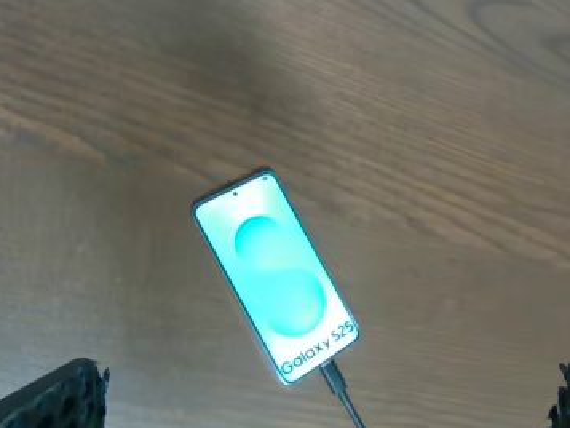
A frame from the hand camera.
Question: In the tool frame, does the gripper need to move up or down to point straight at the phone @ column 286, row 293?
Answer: Down.

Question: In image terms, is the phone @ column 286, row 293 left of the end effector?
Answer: Yes.

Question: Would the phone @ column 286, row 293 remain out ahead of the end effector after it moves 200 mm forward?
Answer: Yes.

